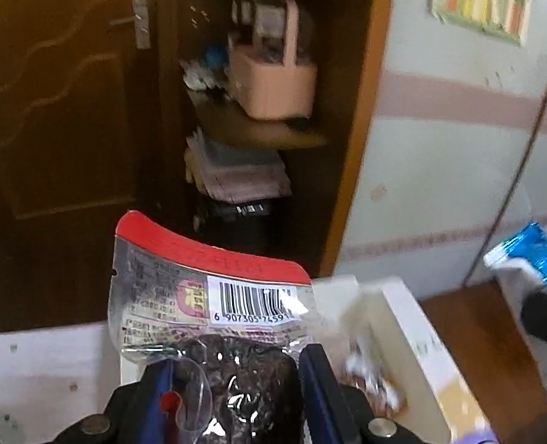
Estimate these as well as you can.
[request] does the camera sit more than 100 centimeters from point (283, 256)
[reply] yes
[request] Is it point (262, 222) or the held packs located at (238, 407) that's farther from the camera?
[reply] point (262, 222)
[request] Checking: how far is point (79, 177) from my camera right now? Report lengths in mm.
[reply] 1338
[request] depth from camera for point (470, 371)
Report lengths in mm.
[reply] 1221
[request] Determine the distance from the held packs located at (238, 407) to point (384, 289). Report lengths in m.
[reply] 0.517
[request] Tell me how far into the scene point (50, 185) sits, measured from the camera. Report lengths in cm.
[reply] 130.5
